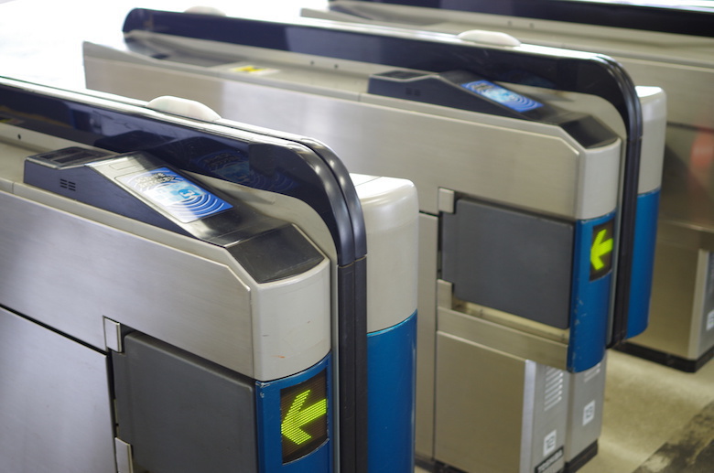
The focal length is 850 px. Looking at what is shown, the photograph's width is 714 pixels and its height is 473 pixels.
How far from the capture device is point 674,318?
2.85 meters

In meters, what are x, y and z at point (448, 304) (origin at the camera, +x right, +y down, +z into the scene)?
(0.22, 0.17, 2.09)

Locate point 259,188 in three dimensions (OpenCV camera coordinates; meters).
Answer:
(-0.15, -0.08, 1.33)

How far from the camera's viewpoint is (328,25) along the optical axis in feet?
7.63

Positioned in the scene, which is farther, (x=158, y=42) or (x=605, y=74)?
(x=158, y=42)

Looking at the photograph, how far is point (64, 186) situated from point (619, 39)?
6.40 feet

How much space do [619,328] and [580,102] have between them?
0.54 m

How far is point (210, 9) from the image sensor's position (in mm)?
2539

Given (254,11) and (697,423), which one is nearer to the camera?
(697,423)

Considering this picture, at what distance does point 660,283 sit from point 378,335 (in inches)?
68.3

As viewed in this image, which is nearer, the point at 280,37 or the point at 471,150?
the point at 471,150

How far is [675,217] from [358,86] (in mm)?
1194

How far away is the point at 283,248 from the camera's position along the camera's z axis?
1233 millimetres

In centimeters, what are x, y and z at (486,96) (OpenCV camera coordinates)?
(29, -32, 192)

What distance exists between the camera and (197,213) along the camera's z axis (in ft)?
4.21

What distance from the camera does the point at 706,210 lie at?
104 inches

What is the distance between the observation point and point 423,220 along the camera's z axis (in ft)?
6.75

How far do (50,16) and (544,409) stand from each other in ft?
5.87

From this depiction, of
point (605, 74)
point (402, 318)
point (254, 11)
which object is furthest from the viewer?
point (254, 11)

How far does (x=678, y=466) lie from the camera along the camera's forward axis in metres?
2.32

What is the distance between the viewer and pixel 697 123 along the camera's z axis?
254 centimetres

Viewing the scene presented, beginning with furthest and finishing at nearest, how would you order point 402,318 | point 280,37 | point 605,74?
point 280,37
point 605,74
point 402,318

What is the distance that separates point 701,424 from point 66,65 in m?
2.23
